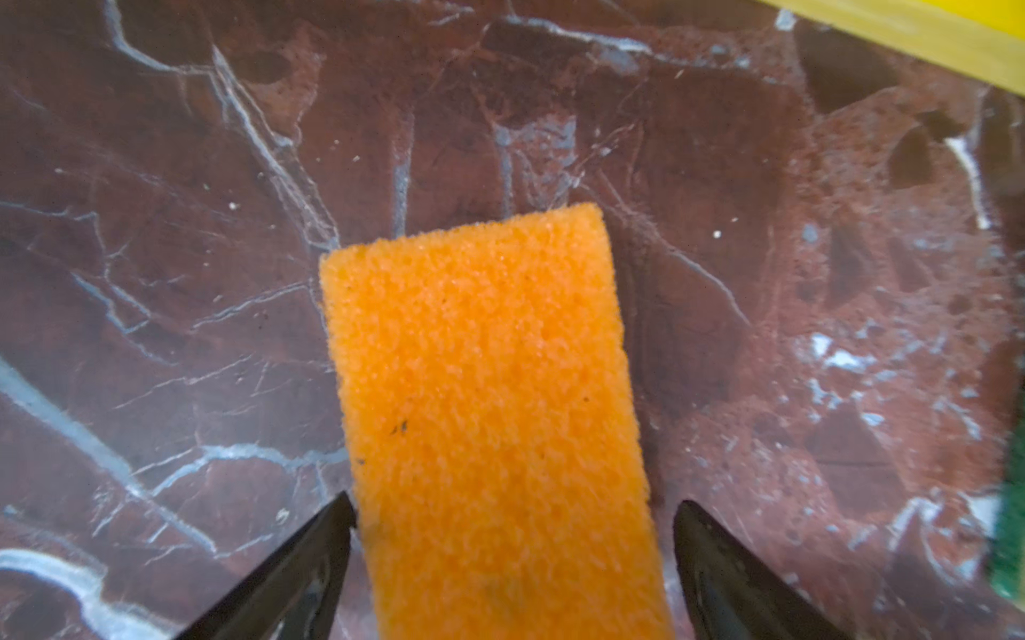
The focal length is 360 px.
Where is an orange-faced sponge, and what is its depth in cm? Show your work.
Pixel: (489, 400)
Edges: (351, 465), (636, 419)
Size in pixels = √((636 - 351)² + (465 - 419)²) = 289 px
Real size ≈ 6.9 cm
Depth = focal length × real size / size in pixels = 360 × 6.9 / 289 = 8.6 cm
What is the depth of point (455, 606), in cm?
8.4
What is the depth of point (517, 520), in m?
0.083
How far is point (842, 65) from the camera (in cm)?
10.5
